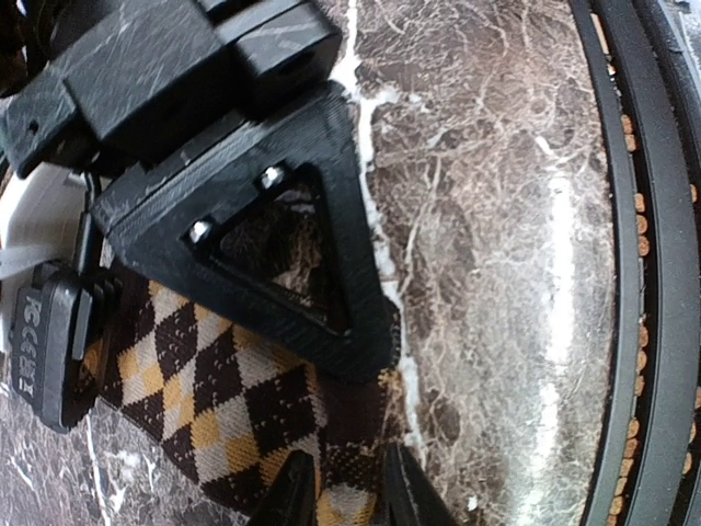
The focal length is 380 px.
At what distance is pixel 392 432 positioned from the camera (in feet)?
0.390

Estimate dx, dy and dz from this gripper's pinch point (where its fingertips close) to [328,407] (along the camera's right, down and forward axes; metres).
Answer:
(-0.007, -0.009, 0.021)

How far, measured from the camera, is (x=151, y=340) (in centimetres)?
14.1

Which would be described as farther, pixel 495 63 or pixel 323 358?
pixel 495 63

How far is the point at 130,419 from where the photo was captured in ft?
0.457

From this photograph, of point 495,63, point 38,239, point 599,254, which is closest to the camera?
point 38,239

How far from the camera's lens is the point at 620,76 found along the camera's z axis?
0.121m

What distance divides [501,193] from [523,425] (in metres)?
0.082

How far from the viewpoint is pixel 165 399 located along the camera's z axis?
0.135m

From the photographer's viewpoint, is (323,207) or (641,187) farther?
(641,187)

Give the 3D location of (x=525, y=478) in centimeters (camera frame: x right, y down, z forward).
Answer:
(6.2, 7.2, 10.2)

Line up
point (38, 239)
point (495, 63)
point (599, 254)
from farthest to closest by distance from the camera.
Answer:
point (495, 63), point (599, 254), point (38, 239)

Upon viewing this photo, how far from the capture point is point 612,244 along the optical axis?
0.110 m

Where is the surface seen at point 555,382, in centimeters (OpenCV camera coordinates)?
(7.1, 3.9, 10.7)

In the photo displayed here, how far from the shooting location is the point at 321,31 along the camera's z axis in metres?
0.057

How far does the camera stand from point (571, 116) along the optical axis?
0.124 meters

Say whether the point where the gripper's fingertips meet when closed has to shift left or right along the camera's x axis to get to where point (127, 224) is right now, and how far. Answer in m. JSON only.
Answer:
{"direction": "left", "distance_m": 0.050}

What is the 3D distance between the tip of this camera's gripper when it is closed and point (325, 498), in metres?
0.021

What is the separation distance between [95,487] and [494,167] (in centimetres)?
24.8

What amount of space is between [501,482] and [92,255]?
148mm

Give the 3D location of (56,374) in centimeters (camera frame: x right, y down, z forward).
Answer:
(-8.0, 3.1, 8.1)

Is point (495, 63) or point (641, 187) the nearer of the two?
point (641, 187)

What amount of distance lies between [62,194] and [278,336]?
0.248 feet

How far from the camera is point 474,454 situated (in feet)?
0.359

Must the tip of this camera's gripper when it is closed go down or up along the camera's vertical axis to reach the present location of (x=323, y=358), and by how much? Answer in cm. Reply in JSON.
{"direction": "up", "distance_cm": 2.8}

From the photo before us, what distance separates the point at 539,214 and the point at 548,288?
2.7cm

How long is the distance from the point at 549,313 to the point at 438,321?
0.127 ft
